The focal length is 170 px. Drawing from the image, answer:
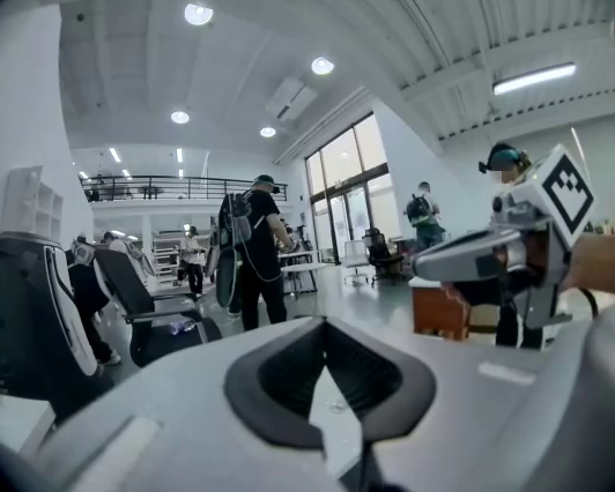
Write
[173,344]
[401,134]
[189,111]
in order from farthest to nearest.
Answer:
[189,111], [401,134], [173,344]

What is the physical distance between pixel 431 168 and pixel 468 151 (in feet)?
2.68

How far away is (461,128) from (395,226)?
2658 millimetres

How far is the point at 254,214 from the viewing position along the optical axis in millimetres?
1393

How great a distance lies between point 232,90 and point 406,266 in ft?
21.11

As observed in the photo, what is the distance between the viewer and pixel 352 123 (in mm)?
4525

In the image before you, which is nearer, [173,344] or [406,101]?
[173,344]

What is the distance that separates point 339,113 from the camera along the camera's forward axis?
413.4cm

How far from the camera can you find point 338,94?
150.31 inches

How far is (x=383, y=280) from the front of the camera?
3.18 metres

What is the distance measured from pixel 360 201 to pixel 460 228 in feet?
9.22

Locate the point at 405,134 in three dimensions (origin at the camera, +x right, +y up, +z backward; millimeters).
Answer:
(2209, 2512, -3163)

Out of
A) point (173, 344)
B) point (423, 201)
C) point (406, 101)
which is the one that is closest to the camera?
point (173, 344)

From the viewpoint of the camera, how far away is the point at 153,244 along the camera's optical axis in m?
4.41

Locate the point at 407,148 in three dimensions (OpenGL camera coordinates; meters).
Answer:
(2.229, 2.164, -3.201)

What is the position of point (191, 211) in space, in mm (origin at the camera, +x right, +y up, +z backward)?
(-3687, 1028, -4913)

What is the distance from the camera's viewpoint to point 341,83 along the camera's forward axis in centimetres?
367.5

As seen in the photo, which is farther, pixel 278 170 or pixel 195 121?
pixel 278 170

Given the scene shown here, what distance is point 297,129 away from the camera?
5304 millimetres

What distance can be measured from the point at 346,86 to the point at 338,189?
10.187ft

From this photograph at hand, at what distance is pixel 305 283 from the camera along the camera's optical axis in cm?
340.9

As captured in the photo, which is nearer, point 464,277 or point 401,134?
point 464,277

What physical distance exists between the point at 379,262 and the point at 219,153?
22.366ft
